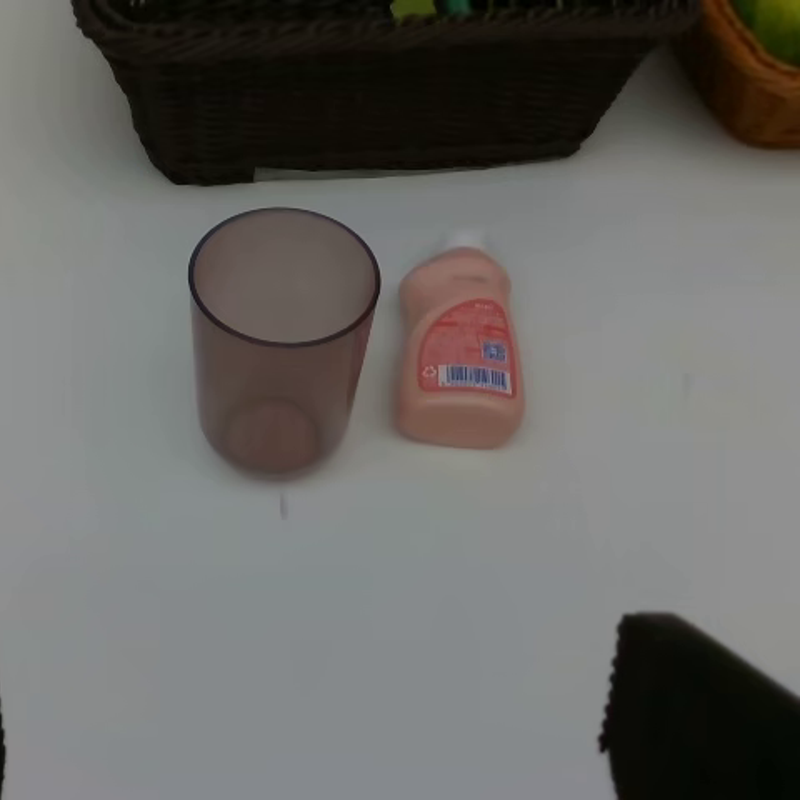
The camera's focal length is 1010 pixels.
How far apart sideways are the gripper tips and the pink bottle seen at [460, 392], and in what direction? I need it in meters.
0.075 m to the right
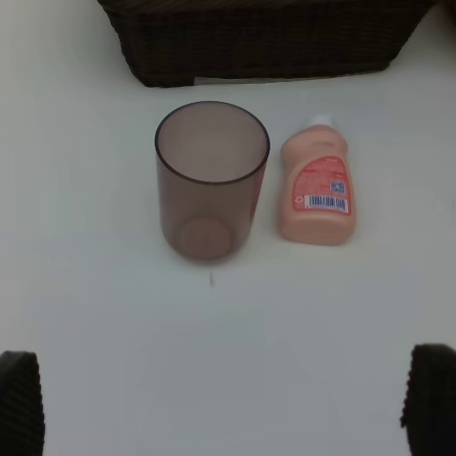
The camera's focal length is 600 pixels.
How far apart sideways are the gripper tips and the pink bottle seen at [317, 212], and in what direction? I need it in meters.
0.075 m to the right
